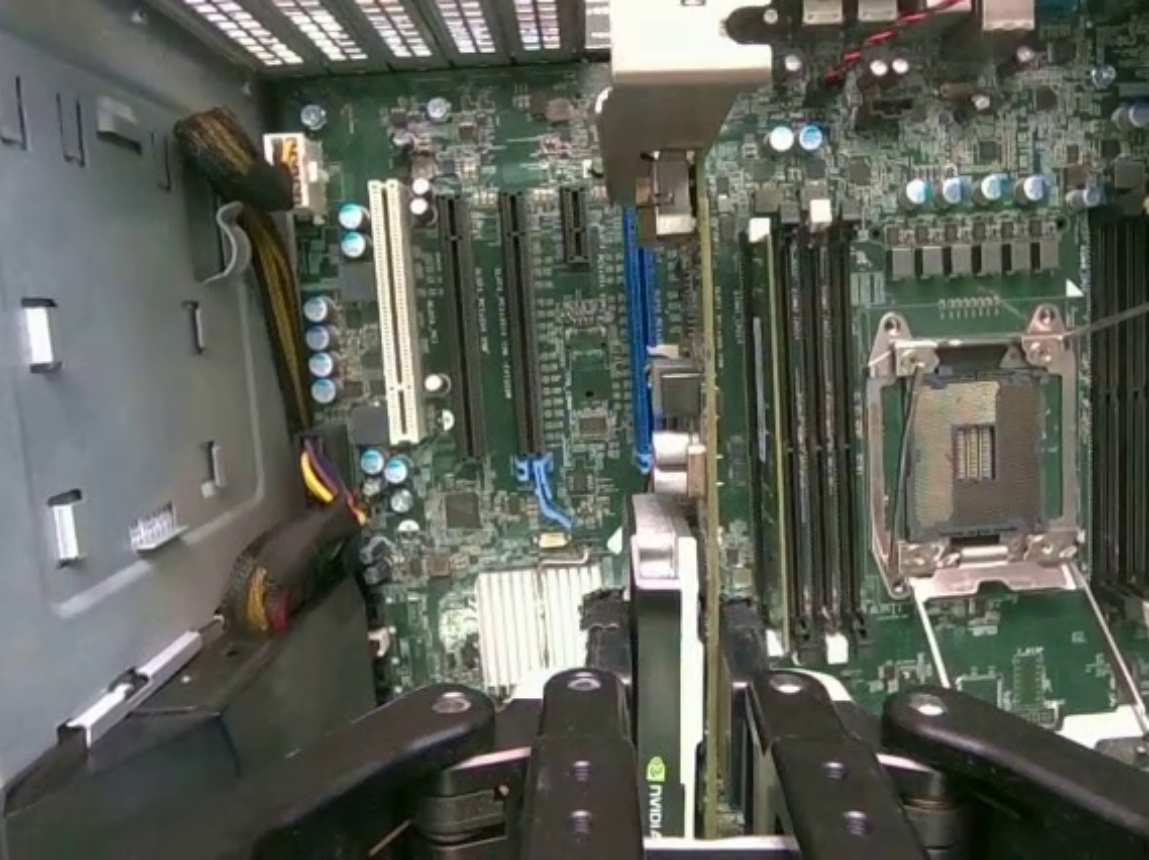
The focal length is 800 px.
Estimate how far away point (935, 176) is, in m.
0.28
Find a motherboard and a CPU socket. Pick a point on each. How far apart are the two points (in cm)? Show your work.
Motherboard: at (927, 215), depth: about 27.6 cm
CPU socket: at (972, 414), depth: about 28.1 cm
Offset across the image: about 7.2 cm
Depth offset = 28.1 - 27.6 = 0.5 cm
Total distance = sqrt(offset across the image^2 + depth offset^2) = sqrt(7.2^2 + 0.5^2) = 7.2 cm
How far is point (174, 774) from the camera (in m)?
0.16
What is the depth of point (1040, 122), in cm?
27.5
